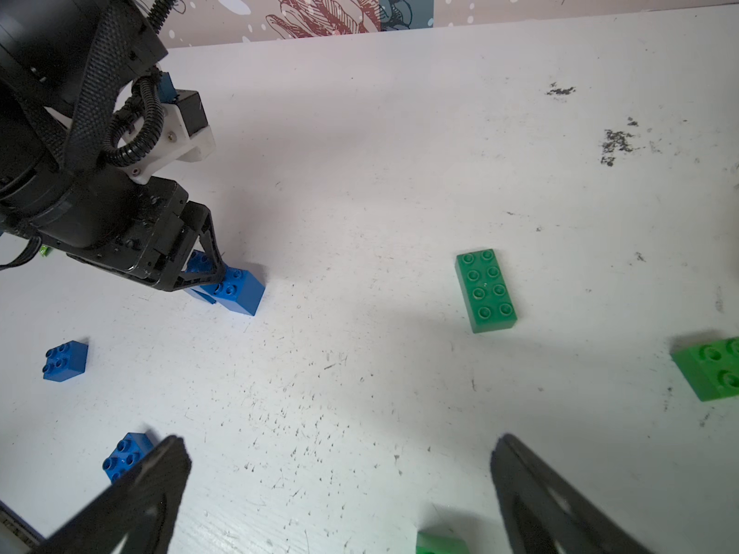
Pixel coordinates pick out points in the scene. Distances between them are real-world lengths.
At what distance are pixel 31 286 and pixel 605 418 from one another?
2.161ft

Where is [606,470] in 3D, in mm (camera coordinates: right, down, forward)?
(157, 121, 228)

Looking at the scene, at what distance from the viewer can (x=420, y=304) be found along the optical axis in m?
0.30

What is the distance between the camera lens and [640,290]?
0.904 ft

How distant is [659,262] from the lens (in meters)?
0.28

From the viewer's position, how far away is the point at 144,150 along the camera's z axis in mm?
180

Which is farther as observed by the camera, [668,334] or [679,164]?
[679,164]

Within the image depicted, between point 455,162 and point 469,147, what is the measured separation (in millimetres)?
25

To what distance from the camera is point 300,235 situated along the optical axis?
1.156 feet

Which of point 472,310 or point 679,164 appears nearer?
point 472,310

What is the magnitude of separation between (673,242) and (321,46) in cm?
53.1

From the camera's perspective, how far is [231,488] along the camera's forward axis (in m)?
0.25

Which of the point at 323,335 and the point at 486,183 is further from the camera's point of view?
the point at 486,183

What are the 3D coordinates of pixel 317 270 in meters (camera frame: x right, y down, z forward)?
(-0.057, -0.006, 0.329)

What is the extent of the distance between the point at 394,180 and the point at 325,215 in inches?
3.46

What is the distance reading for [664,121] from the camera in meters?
0.34

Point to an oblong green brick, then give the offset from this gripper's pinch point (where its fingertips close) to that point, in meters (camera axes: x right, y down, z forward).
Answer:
(487, 291), offset (0.105, -0.039, 0.177)

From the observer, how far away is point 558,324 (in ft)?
0.89
